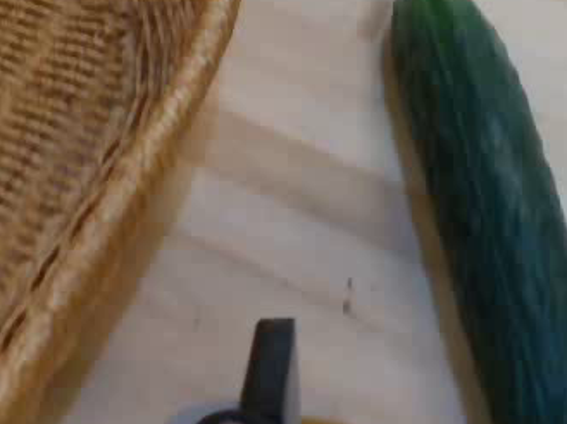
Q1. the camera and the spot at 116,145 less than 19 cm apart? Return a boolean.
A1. False

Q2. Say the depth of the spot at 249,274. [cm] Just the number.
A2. 35.1

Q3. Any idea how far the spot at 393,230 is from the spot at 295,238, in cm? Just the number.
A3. 3.4

